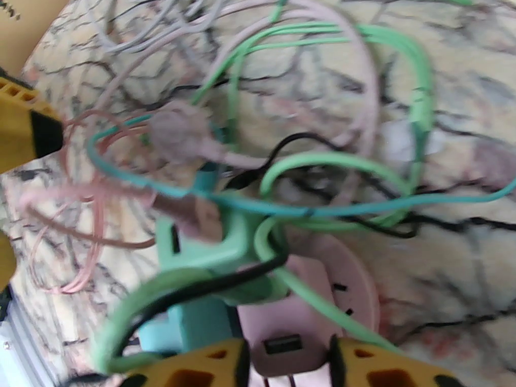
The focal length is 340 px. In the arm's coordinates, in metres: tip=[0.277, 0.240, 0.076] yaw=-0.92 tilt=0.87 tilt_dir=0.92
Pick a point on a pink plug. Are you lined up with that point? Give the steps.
Pink plug: pixel (282, 362)
Where the gripper would land if it went straight down: (304, 324)
Error right in the picture: about -0.007 m
Error up in the picture: about -0.014 m
Picture right, in the arm's axes = (cos(yaw), sin(yaw)) = (cos(-0.92), sin(-0.92)) = (0.606, -0.796)
Picture up, in the arm's axes = (-sin(yaw), cos(yaw)) = (0.796, 0.606)
Move = error right * picture right + error up * picture up = -0.007 * (0.606, -0.796) + (-0.014) * (0.796, 0.606) = (-0.015, -0.003) m
Goal = tip + move = (0.277, 0.240) + (-0.015, -0.003) = (0.262, 0.237) m
Distance to move = sqrt((-0.015)^2 + (-0.003)^2) = 0.015 m
Lined up (within 0.02 m)? 0.015 < 0.02, so yes
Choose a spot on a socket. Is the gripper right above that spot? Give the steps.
Socket: pixel (357, 285)
Where the gripper would land if it went straight down: (304, 324)
Error right in the picture: about 0.009 m
Error up in the picture: about 0.010 m
Picture right, in the arm's axes = (cos(yaw), sin(yaw)) = (cos(-0.92), sin(-0.92)) = (0.606, -0.796)
Picture up, in the arm's axes = (-sin(yaw), cos(yaw)) = (0.796, 0.606)
Move = error right * picture right + error up * picture up = 0.009 * (0.606, -0.796) + 0.010 * (0.796, 0.606) = (0.013, -0.001) m
Goal = tip + move = (0.277, 0.240) + (0.013, -0.001) = (0.290, 0.239) m
Distance to move = sqrt(0.013^2 + (-0.001)^2) = 0.013 m
Lined up (within 0.02 m)? 0.013 < 0.02, so yes
